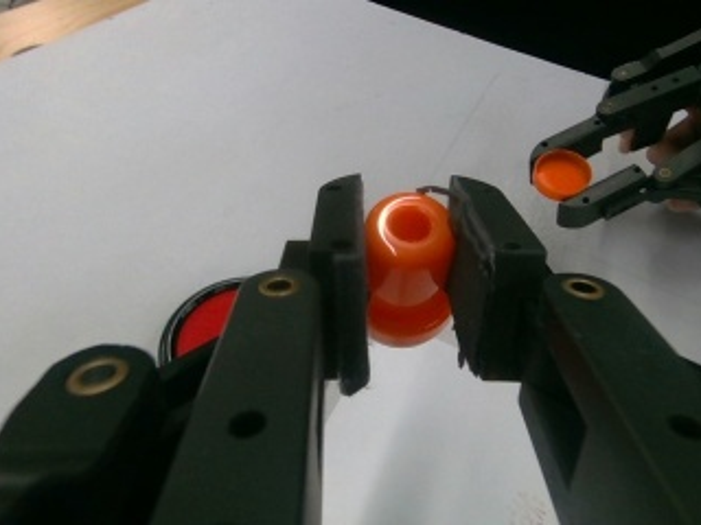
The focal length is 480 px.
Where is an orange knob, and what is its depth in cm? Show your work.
Pixel: (408, 235)
Endpoints: (410, 193), (410, 344)
Span in the image = 344 - 193 = 151 px
Actual span ≈ 3.2 cm
Depth = focal length × actual span / span in the image = 480 × 3.2 / 151 = 10.2 cm
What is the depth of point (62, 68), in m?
0.32
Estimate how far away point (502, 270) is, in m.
0.08
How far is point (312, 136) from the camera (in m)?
0.32
